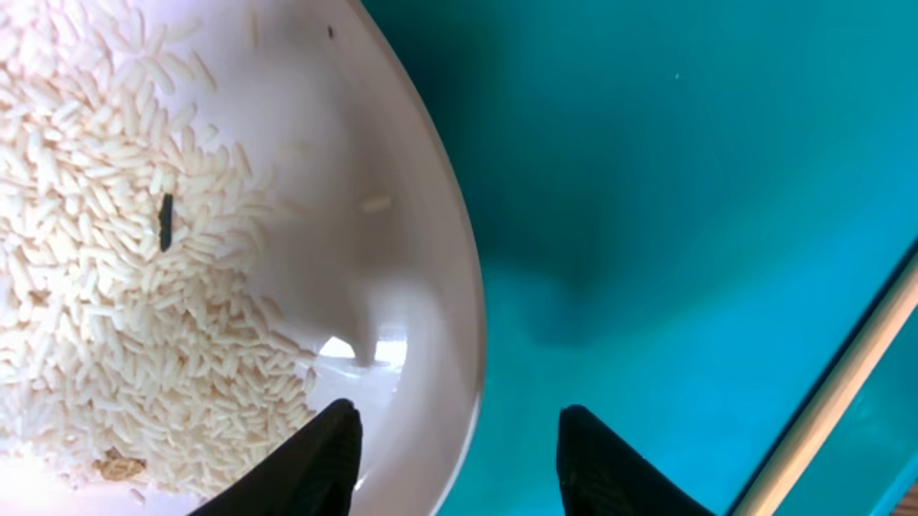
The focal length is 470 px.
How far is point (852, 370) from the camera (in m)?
0.113
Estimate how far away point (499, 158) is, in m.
0.096
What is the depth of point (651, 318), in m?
0.111
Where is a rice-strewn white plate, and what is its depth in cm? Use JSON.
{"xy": [370, 278], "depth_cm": 9.5}
